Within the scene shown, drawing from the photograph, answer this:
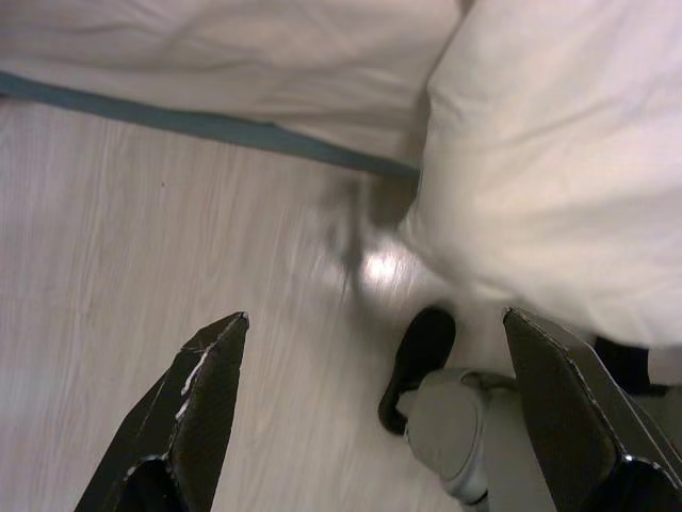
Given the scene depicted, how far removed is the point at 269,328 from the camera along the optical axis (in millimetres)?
622

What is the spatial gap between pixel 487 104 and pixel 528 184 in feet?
0.135

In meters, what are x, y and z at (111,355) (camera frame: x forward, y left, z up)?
(0.610, 0.330, -0.141)

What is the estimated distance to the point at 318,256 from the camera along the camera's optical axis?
1.990ft

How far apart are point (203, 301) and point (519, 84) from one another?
0.516 m

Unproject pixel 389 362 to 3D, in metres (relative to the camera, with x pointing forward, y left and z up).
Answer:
(0.617, -0.064, -0.151)

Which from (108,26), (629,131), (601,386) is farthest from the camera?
(108,26)

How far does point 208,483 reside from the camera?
8.1 centimetres

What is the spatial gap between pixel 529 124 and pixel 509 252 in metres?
0.062

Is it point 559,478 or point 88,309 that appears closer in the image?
point 559,478

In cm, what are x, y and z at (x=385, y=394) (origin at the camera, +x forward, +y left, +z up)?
(60.7, -5.7, -19.4)

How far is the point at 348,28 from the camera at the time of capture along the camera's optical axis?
0.236 metres

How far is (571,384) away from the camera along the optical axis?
80 mm

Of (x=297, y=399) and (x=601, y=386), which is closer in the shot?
(x=601, y=386)

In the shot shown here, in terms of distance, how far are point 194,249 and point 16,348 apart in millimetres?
305

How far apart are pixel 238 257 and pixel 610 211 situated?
48.9 cm

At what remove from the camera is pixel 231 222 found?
60.0 centimetres

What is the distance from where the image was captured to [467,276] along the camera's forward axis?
9.55 inches

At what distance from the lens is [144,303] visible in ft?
1.980

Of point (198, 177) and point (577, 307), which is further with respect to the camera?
point (198, 177)

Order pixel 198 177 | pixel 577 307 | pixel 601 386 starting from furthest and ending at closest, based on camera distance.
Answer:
pixel 198 177 → pixel 577 307 → pixel 601 386

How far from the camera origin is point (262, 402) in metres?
0.628

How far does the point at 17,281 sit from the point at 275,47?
0.583 m
